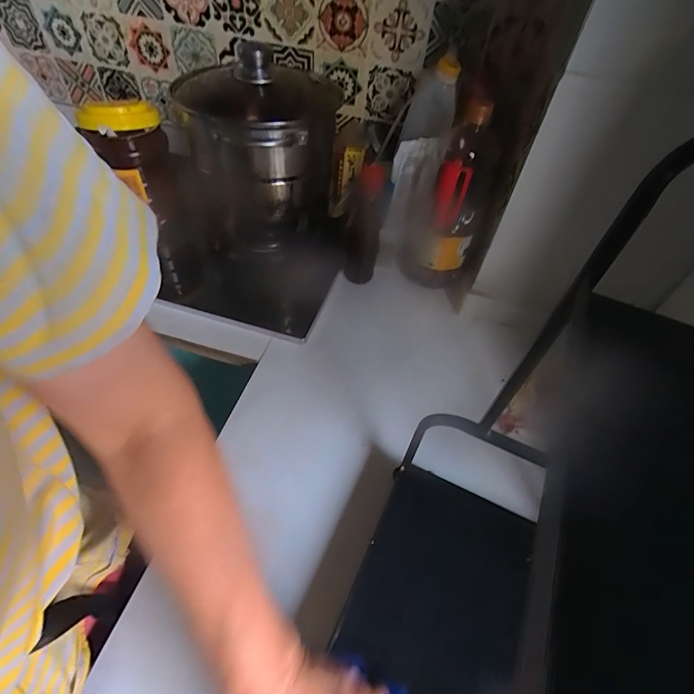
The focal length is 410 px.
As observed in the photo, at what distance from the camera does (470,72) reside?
2.359ft

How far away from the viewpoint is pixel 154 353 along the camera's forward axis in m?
0.260

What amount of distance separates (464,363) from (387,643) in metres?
0.402

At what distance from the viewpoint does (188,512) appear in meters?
0.267

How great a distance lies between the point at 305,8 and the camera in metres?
0.704

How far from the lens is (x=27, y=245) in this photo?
0.157 m

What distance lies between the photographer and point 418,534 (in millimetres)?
476

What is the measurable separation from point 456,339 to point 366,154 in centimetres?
41.0

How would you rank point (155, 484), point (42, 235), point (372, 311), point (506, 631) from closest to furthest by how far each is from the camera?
point (42, 235) → point (155, 484) → point (506, 631) → point (372, 311)

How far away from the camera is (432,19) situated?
68.4 cm

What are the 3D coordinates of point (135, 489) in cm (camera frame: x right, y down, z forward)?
(-13.8, 9.3, 26.6)

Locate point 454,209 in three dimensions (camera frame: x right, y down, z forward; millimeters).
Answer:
(165, -211, 626)

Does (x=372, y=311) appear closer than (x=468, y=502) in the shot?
No

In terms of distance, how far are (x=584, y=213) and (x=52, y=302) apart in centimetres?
81.7

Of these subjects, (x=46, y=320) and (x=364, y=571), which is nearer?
(x=46, y=320)

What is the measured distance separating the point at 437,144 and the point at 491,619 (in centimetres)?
62.8

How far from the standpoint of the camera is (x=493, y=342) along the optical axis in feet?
2.164

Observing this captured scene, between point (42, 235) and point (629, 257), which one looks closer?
point (42, 235)

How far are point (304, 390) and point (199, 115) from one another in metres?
0.407

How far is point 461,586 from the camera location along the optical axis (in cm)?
44.1

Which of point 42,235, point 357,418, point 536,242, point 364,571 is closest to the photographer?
point 42,235

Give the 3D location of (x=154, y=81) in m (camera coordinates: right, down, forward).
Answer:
(-0.414, -0.571, 0.878)

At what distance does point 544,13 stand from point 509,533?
2.513 feet
